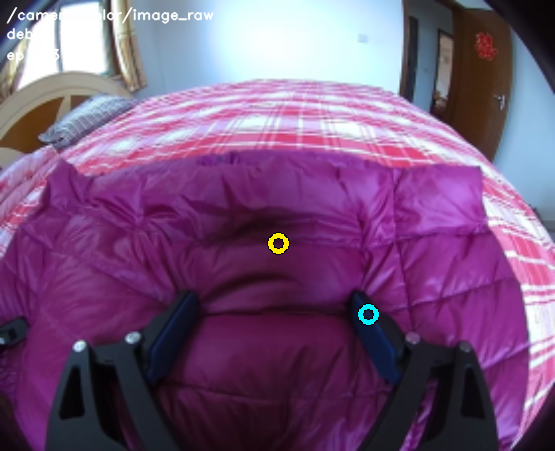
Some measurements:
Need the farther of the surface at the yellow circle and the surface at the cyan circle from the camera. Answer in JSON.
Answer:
{"value": "surface at the yellow circle"}
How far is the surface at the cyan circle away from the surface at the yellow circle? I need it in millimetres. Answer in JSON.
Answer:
{"value_mm": 59}
